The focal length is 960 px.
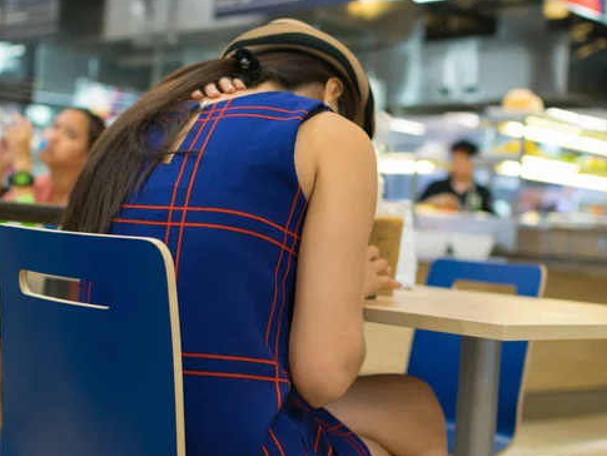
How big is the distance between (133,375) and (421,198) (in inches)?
286

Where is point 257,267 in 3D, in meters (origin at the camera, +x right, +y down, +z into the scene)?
(-0.06, 0.05, 1.28)

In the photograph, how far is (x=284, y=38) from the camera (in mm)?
1592

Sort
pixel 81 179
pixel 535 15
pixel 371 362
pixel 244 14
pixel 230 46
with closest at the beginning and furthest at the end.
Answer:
pixel 81 179
pixel 230 46
pixel 371 362
pixel 244 14
pixel 535 15

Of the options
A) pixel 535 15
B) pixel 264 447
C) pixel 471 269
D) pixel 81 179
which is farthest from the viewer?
pixel 535 15

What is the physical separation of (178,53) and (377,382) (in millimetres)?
7062

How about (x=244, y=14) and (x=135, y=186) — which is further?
(x=244, y=14)

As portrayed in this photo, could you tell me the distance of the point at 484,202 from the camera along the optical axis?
790cm

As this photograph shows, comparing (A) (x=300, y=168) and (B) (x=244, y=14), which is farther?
(B) (x=244, y=14)

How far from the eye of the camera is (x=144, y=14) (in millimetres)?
8405

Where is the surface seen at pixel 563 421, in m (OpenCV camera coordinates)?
(1.35, 1.00, 4.98)

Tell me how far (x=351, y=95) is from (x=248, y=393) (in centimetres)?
65

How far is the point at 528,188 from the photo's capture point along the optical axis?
8.48 metres

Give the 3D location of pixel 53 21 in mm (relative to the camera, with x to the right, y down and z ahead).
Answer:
(-2089, -1718, 8013)

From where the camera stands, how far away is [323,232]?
1.32 meters

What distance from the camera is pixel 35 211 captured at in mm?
2631

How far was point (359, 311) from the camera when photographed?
1.34 meters

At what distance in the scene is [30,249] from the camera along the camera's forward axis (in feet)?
4.26

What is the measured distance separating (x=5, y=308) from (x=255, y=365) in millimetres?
378

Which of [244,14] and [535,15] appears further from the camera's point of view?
[535,15]

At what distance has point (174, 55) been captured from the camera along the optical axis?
8365 mm

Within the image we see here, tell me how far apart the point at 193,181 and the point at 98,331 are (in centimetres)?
25

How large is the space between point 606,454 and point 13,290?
149 centimetres
